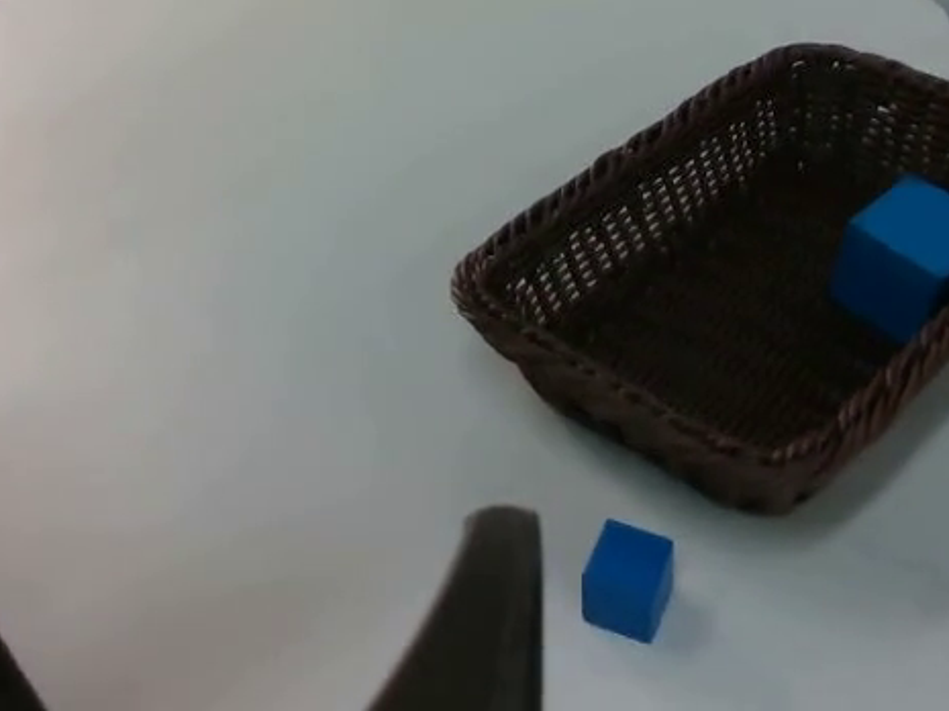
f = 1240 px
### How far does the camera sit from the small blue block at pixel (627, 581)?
46 centimeters

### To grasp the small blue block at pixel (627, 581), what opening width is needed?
3 centimeters

